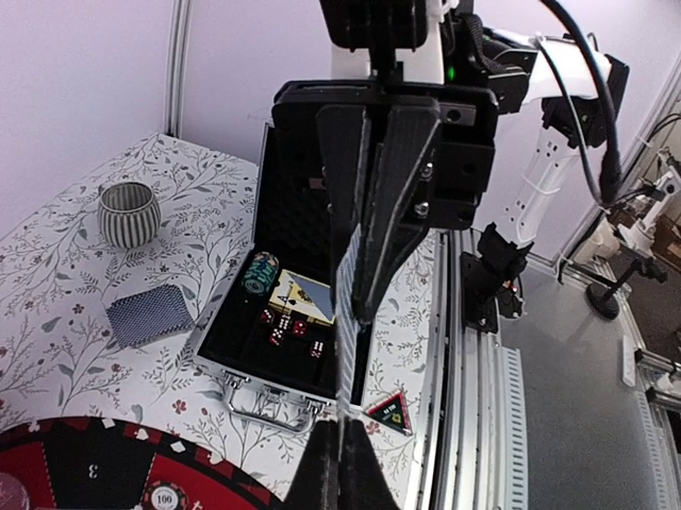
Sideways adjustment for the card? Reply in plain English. Compared with the fingertips, the card sits off to the side by 0.3cm to the right.
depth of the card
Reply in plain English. The card sits 11.0cm from the camera.
